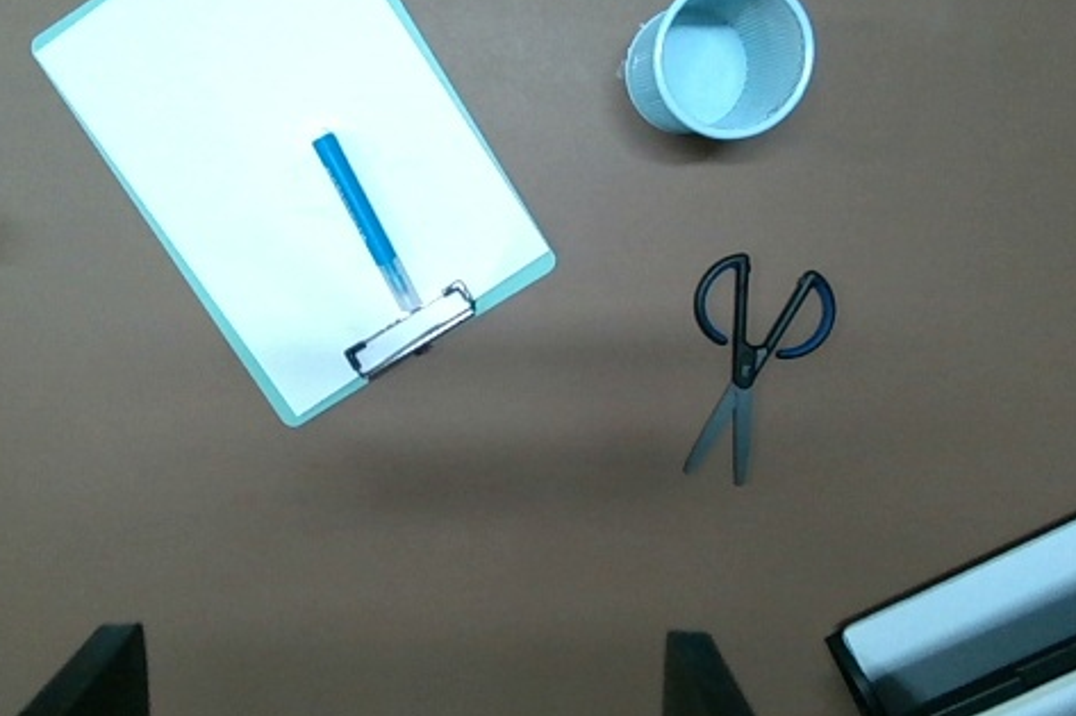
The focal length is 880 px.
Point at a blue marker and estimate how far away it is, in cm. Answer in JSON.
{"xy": [326, 146], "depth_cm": 57.4}
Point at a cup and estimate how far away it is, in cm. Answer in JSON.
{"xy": [717, 69], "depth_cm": 57.3}
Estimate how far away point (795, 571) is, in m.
0.643
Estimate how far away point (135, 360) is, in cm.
61.2
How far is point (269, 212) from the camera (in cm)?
59.3
